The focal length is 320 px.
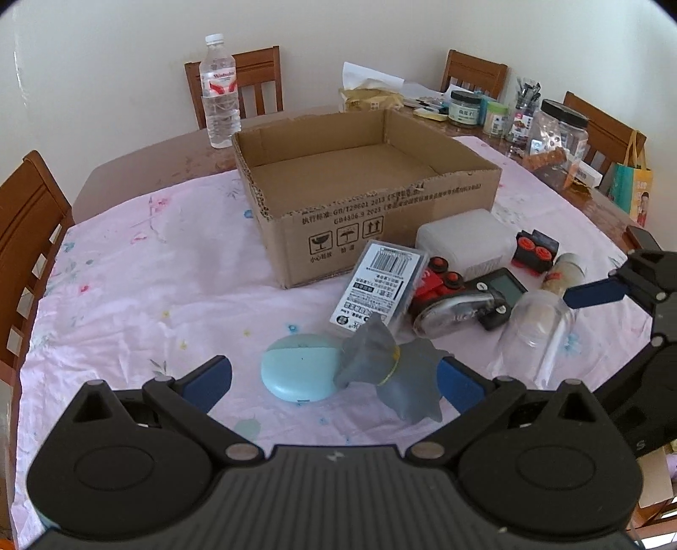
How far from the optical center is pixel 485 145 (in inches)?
21.00

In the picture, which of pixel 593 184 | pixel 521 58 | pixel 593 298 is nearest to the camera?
pixel 593 298

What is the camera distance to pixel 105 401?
0.068m

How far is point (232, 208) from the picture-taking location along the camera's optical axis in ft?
1.207

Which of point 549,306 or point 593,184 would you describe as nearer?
point 549,306

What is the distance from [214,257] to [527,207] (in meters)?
0.410

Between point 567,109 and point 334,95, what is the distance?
116.4 centimetres

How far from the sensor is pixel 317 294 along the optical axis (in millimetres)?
272

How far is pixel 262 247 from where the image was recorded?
1.035 feet

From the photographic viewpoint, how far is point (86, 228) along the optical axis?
14.10 inches

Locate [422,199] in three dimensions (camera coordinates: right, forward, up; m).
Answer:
(0.078, 0.267, 0.075)

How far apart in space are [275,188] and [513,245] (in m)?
0.284

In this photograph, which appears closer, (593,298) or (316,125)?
(593,298)

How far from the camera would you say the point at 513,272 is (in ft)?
0.955

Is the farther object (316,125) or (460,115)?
(460,115)

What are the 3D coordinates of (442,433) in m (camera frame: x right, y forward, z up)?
(0.025, 0.065, -0.035)

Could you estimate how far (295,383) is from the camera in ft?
0.641

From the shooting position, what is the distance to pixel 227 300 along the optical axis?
0.870ft

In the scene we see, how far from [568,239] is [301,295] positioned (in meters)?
0.352

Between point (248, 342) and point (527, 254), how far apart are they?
280 mm

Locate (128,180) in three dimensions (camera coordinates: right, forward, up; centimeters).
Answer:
(-37.6, 46.5, 19.0)

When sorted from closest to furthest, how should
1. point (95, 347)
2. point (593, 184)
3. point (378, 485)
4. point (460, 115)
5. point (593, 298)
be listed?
point (378, 485) < point (593, 298) < point (95, 347) < point (593, 184) < point (460, 115)

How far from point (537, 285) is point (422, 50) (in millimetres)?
1561
